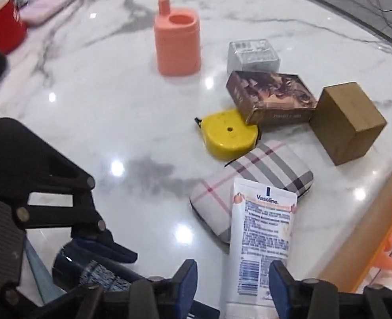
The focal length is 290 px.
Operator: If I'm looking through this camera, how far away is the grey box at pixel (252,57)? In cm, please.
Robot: 31.0 centimetres
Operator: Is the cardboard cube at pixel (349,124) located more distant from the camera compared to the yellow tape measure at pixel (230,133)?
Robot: nope
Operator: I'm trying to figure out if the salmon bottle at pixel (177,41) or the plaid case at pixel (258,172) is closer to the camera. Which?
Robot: the plaid case
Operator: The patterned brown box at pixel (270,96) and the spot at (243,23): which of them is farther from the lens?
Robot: the spot at (243,23)
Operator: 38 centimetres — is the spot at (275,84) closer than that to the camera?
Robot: yep
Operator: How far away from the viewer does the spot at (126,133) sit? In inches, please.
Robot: 12.7 inches
